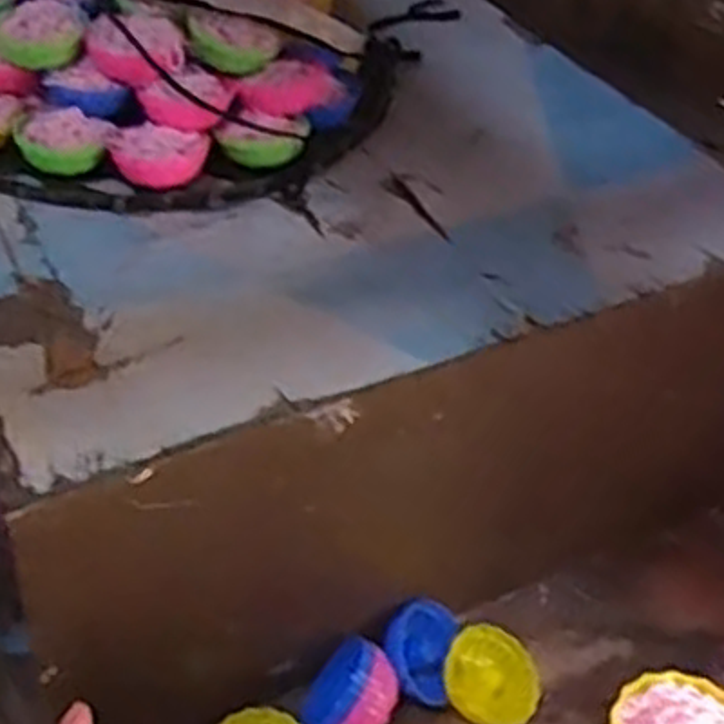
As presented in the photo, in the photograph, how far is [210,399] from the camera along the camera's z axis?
561 millimetres

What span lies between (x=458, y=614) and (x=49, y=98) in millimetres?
431

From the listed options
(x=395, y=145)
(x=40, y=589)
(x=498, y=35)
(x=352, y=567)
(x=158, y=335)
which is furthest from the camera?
(x=498, y=35)

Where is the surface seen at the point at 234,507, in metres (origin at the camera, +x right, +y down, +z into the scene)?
(-0.066, 0.074, 0.577)

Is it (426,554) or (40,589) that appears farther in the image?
(426,554)

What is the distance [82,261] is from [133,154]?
0.089 metres

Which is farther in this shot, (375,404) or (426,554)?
(426,554)

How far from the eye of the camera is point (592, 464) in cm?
72.5

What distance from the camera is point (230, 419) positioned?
1.819 feet

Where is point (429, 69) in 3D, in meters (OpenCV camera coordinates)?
(0.051, -0.221, 0.834)

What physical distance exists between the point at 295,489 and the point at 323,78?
0.282 metres

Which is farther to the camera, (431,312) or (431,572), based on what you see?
(431,572)

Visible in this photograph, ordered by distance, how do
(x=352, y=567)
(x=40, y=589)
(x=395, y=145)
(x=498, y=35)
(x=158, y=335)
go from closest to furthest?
(x=40, y=589) < (x=158, y=335) < (x=352, y=567) < (x=395, y=145) < (x=498, y=35)

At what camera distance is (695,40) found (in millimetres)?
1017

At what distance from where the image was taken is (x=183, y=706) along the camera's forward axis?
656mm

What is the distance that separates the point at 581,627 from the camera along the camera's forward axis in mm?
768

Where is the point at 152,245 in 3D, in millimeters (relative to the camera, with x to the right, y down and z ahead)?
(-125, -70, 661)

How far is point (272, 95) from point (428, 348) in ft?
0.735

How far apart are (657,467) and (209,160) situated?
14.25 inches

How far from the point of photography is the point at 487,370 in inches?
24.10

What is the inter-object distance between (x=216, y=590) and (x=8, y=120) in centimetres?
32.5

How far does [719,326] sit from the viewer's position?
0.700m

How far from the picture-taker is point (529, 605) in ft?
2.519
